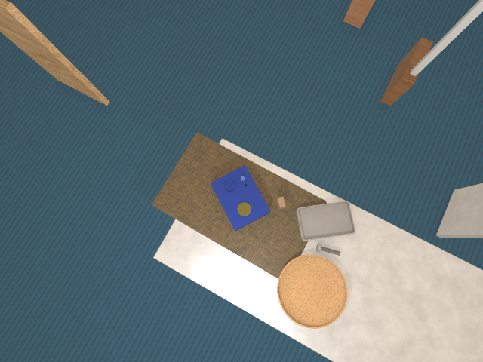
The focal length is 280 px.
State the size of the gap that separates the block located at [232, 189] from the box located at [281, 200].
About 3.3 cm.

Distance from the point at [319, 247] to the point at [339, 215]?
About 14.5 cm.

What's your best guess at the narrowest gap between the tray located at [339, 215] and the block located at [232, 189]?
About 9.8 cm.

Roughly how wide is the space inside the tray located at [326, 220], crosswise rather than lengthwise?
About 11.2 cm.

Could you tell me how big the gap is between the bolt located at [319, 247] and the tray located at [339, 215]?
About 1.4 cm.

